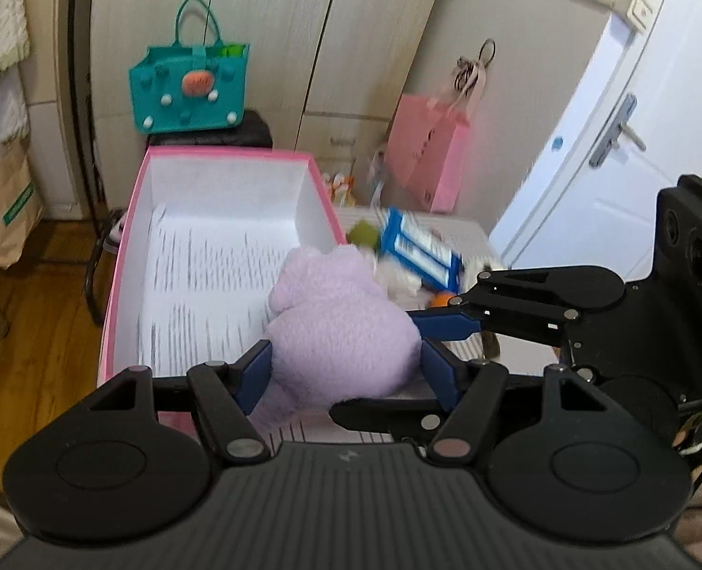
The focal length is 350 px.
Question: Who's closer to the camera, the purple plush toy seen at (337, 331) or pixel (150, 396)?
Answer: pixel (150, 396)

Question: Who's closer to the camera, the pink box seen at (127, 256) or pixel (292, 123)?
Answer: pink box seen at (127, 256)

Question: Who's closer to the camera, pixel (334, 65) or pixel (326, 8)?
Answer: pixel (326, 8)

